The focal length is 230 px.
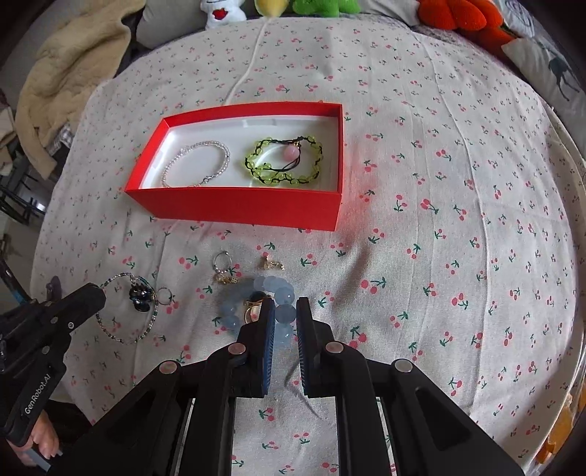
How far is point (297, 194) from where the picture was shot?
0.137 m

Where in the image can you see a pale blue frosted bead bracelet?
(284,293)

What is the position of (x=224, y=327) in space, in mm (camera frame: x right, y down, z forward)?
(-49, 63, 165)

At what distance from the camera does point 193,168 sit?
179mm

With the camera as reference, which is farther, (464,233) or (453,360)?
(464,233)

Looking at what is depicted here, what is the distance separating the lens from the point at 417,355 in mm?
133

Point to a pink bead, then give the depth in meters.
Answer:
(292, 152), 0.166 meters

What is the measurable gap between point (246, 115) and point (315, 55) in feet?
0.660

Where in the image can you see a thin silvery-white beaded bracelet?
(197, 161)

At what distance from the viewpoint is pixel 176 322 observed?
17.0 cm

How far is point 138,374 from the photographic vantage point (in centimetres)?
15.0

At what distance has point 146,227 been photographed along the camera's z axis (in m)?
0.206

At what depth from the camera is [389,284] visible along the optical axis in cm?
15.4

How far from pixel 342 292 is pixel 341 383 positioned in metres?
0.104

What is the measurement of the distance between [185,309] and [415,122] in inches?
11.97

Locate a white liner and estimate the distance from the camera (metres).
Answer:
(239, 166), 0.172 metres

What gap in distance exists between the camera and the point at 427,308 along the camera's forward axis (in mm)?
143

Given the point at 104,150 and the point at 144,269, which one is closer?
the point at 144,269

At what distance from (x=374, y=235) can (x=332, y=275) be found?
0.150 ft

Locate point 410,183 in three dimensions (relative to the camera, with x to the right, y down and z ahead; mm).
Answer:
(114, -59, 180)

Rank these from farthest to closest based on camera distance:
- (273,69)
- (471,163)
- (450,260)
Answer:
(273,69), (471,163), (450,260)
